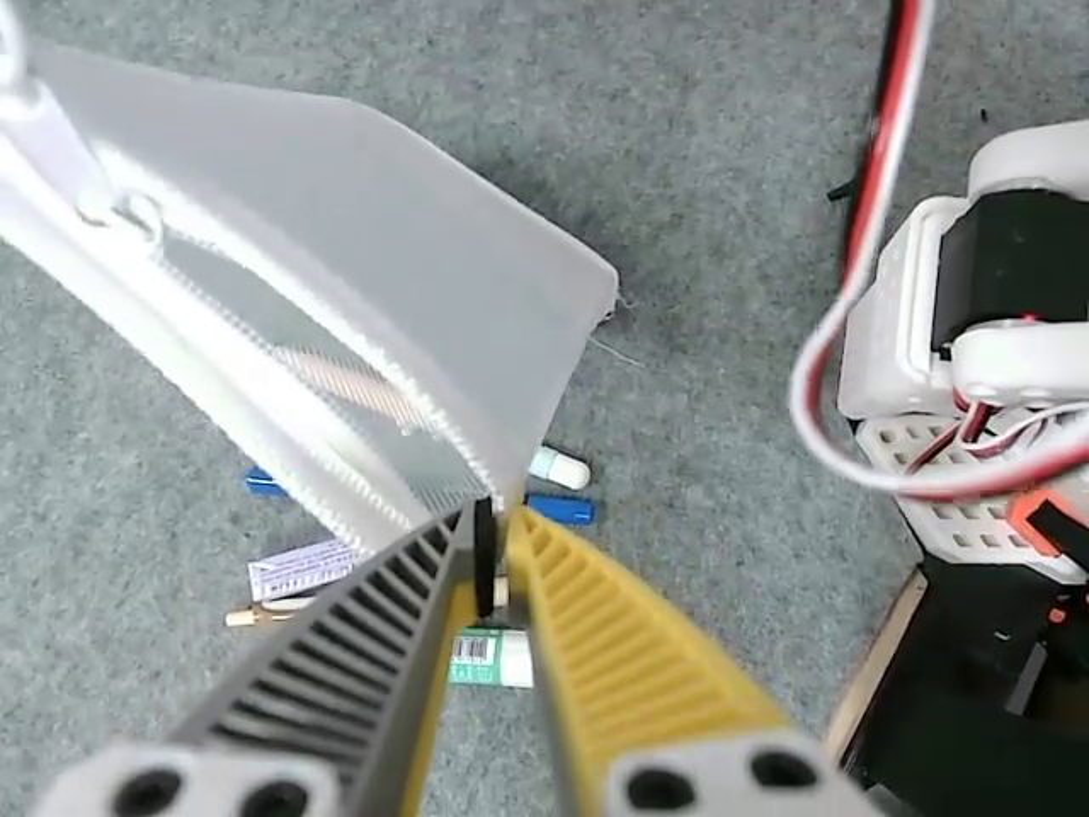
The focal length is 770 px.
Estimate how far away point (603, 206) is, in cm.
31.6
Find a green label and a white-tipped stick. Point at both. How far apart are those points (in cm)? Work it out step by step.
Green label: pixel (484, 656), depth ≈ 28.1 cm
White-tipped stick: pixel (558, 465), depth ≈ 29.6 cm
Offset in the image plane ≈ 7.3 cm
Depth offset = 29.6 - 28.1 = 1.5 cm
Distance = √(offset in the image plane² + depth offset²) = √(7.3² + 1.5²) = 7.5 cm
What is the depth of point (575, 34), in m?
0.330
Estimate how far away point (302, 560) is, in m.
0.294
